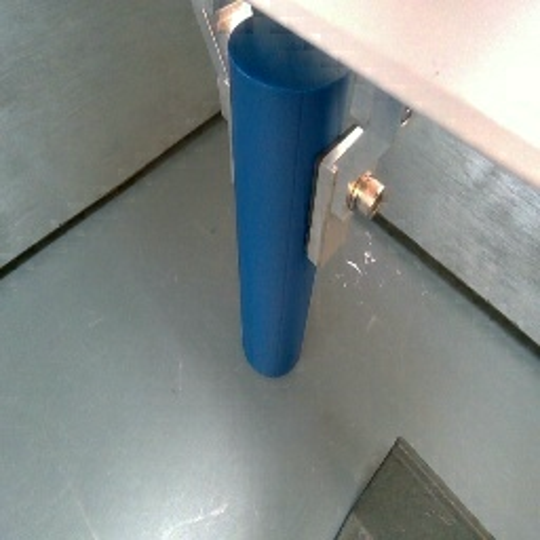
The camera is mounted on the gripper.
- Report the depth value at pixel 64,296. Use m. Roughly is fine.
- Roughly 0.23 m from the viewpoint.
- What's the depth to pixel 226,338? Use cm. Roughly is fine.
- Close to 22 cm.
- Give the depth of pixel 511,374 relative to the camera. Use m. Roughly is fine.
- It's 0.22 m away.
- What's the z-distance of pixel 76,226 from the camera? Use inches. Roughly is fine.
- The camera is 10 in from pixel 76,226.
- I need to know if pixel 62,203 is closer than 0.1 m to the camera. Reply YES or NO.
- NO
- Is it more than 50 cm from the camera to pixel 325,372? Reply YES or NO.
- NO
